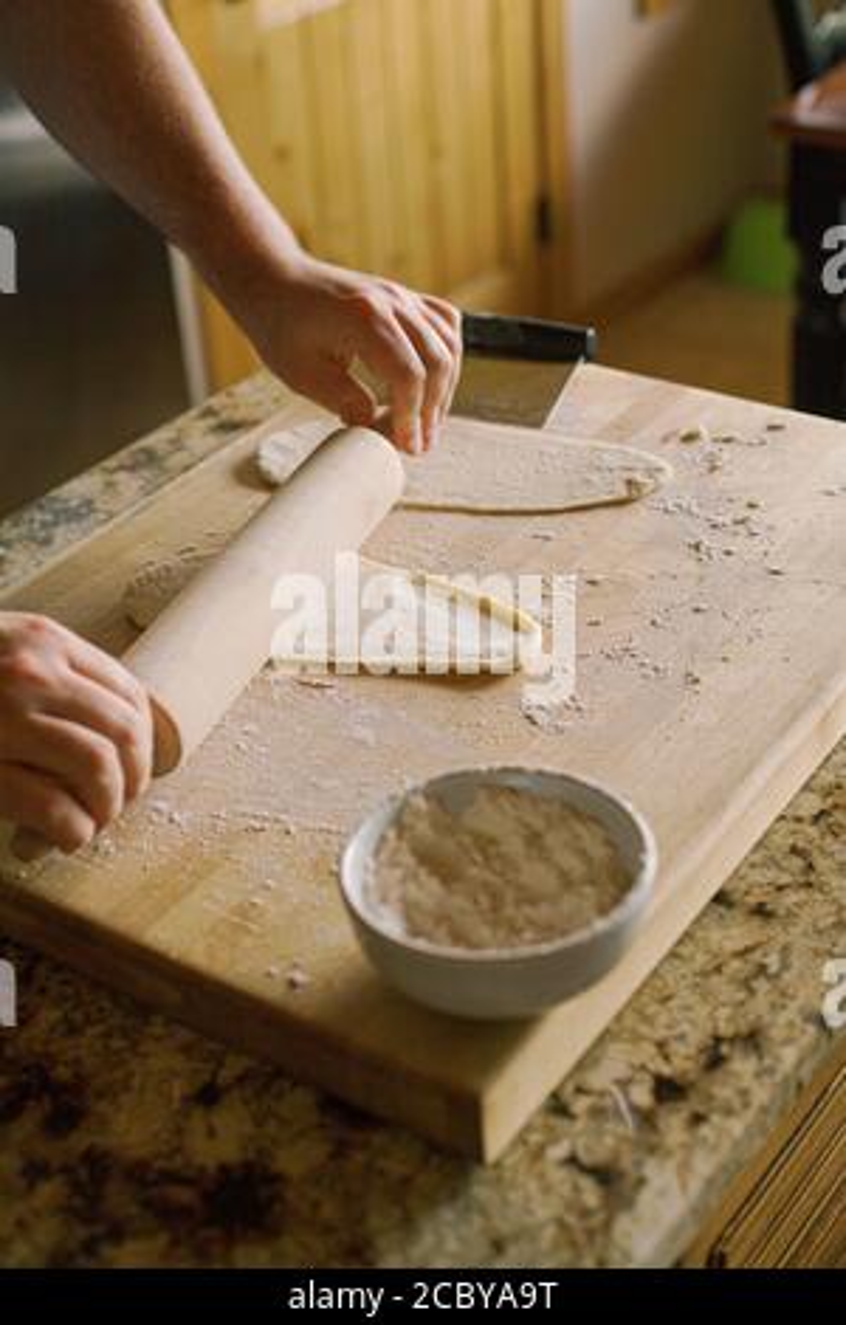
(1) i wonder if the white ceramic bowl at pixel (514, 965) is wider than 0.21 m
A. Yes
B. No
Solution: B.
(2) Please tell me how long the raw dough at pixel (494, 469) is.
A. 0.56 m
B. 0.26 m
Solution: B.
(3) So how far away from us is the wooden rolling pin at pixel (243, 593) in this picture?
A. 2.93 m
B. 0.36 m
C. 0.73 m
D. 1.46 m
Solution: D.
